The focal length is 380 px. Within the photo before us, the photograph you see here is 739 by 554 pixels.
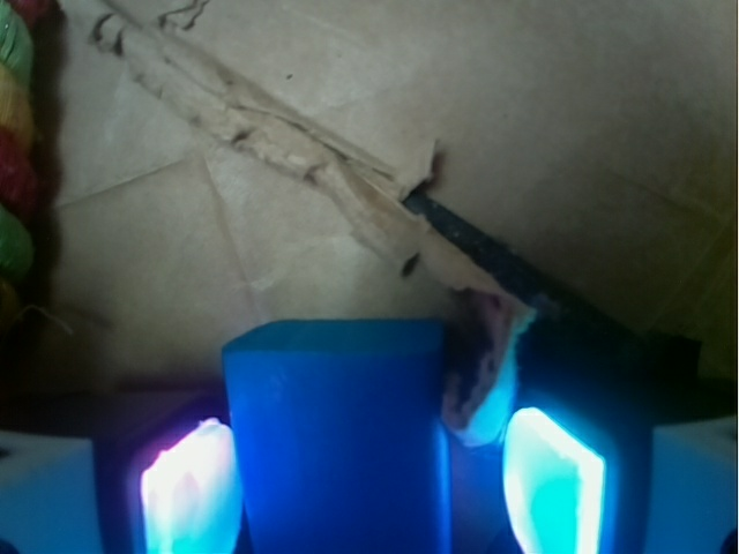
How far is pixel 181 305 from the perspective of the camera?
2.66 inches

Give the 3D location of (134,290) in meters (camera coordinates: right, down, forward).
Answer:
(-0.040, 0.001, 0.069)

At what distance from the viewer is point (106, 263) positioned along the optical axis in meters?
0.069

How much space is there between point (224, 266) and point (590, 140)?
0.198 ft

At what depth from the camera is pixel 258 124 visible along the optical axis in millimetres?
60

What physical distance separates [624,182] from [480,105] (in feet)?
0.078

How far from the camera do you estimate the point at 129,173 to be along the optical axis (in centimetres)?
6.5

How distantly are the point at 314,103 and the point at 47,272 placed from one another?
0.061 m

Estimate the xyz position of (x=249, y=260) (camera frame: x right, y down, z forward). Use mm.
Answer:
(-17, -4, 64)

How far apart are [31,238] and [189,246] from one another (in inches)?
1.18

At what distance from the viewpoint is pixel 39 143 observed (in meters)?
0.066

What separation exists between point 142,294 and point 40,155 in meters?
0.034

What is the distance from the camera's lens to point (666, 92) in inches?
1.96

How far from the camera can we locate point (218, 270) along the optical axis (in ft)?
0.215

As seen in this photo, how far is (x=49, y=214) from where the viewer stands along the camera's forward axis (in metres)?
0.069

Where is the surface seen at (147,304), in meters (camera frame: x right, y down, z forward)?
(-0.038, 0.004, 0.069)

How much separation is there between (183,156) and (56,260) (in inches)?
1.35

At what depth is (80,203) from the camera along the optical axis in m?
0.068
